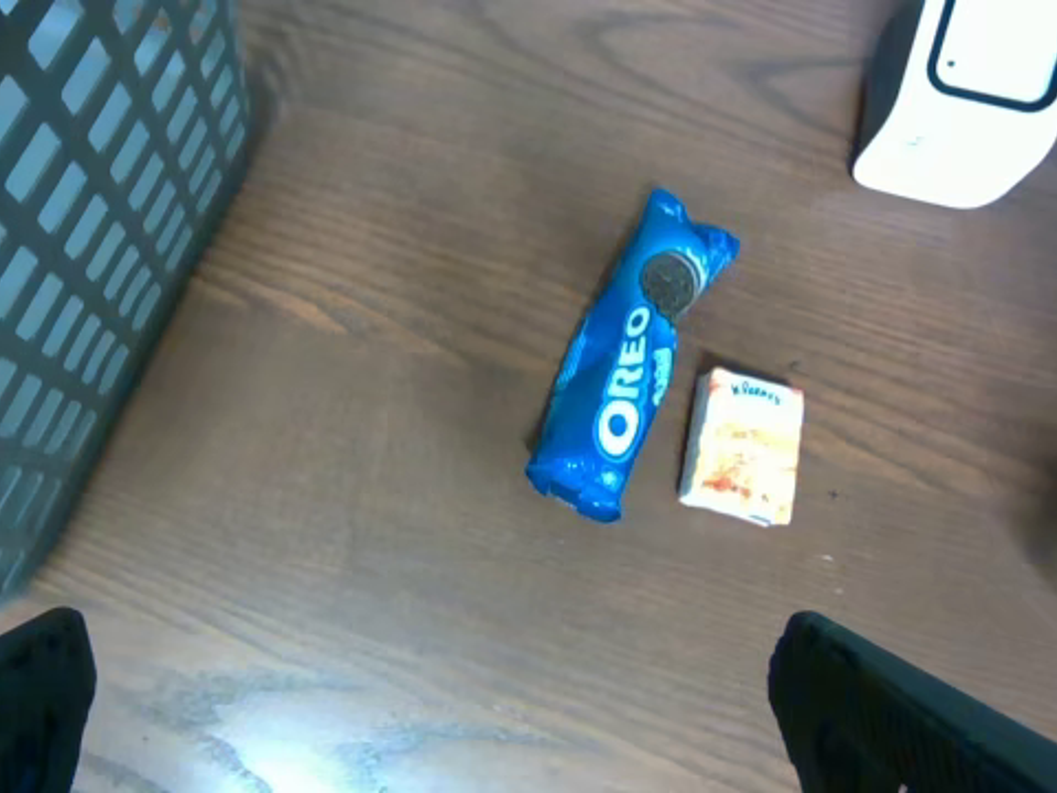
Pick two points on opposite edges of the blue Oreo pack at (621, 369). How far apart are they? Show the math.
Physical size ≈ 17.7 cm
Endpoints: (564, 499), (688, 221)
Size in the image = √((688 - 564)² + (499 - 221)²) = 304 px
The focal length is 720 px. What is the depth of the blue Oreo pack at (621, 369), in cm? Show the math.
Distance from the camera = focal length × physical size / size in the image = 720 × 17.7 / 304 = 41.9 cm
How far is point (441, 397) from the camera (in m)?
0.414
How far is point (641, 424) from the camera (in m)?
0.377
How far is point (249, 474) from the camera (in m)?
0.402
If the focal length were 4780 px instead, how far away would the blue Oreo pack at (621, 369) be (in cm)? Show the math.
Distance from the camera = focal length × physical size / size in the image = 4780 × 17.7 / 304 = 278.3 cm
